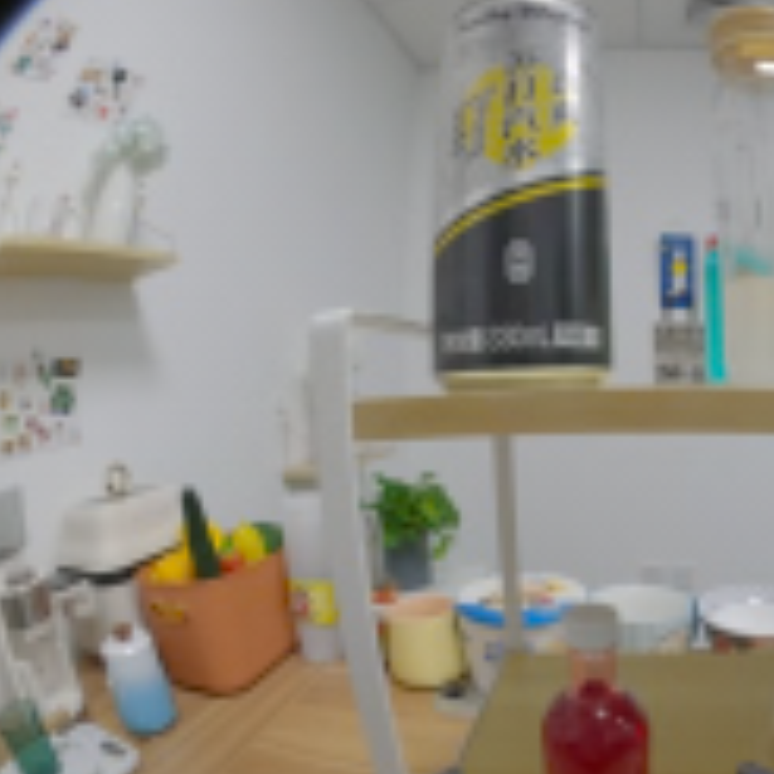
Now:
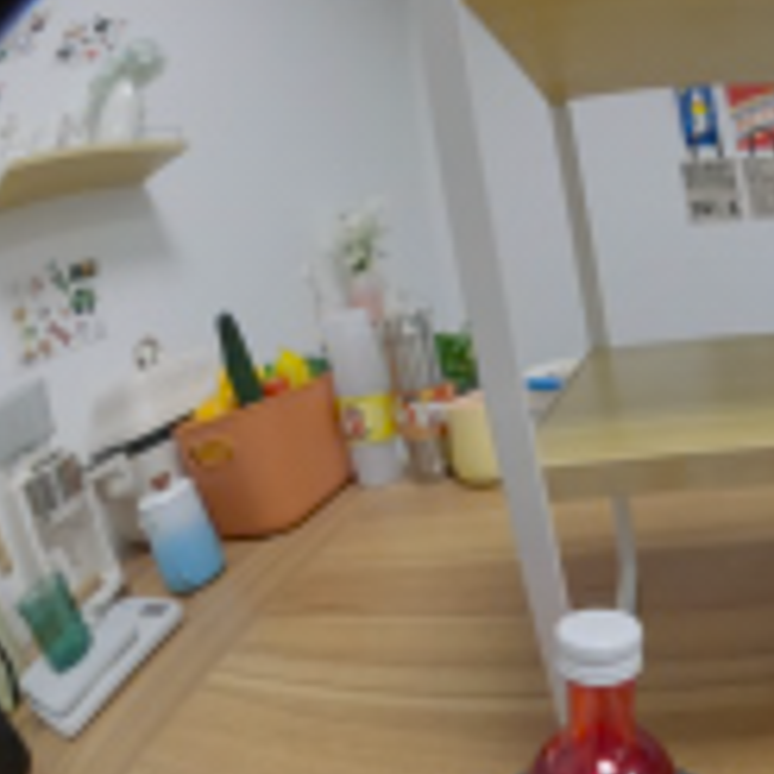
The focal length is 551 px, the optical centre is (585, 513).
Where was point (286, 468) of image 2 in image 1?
[237, 641]
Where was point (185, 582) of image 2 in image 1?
[141, 726]
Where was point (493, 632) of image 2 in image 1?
out of view
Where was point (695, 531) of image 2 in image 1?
out of view
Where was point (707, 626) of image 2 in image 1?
out of view
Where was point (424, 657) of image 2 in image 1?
out of view
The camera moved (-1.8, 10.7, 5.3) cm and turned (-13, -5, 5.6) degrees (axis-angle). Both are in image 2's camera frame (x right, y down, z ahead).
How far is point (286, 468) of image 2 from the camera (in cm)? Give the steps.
Match in image 1: (237, 641)
Lens distortion: too large to triangulate
Depth by eye ≈ 54.1 cm
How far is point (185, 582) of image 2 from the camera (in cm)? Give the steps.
Match in image 1: (141, 726)
Lens distortion: too large to triangulate
Depth by eye ≈ 44.8 cm
